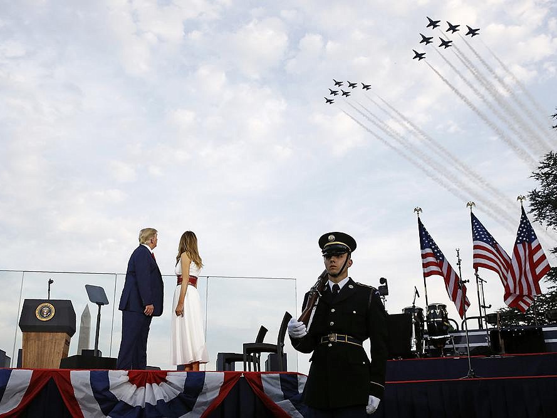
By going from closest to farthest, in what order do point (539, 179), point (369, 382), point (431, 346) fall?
point (369, 382) < point (431, 346) < point (539, 179)

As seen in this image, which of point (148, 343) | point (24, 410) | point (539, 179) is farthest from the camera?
point (539, 179)

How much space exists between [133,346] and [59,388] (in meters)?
1.12

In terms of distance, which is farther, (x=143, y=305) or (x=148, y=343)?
(x=148, y=343)

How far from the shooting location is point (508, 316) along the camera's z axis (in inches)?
840

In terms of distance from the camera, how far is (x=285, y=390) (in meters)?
5.72

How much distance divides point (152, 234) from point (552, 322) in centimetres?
1027

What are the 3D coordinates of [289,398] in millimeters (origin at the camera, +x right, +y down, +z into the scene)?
(114, 2012, 5686)

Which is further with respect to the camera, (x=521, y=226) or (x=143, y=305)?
(x=521, y=226)

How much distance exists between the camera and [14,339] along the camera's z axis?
7.34 metres

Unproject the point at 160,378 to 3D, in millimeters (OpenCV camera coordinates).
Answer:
(-1203, 1727, 5463)

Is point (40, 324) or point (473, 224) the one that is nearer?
point (40, 324)

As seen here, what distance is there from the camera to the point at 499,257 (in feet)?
37.9

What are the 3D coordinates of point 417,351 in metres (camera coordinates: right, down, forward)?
(2.77, 2.85, 10.60)

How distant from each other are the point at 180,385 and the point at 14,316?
129 inches

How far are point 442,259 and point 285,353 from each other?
6.19m

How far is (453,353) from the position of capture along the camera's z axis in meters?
11.2

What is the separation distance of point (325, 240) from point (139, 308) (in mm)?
3153

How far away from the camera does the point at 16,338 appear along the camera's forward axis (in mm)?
7336

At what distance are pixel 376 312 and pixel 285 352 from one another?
12.3ft

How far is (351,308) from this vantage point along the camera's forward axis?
3.74 metres

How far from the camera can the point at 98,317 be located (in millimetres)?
7581

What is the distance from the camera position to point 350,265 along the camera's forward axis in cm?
402
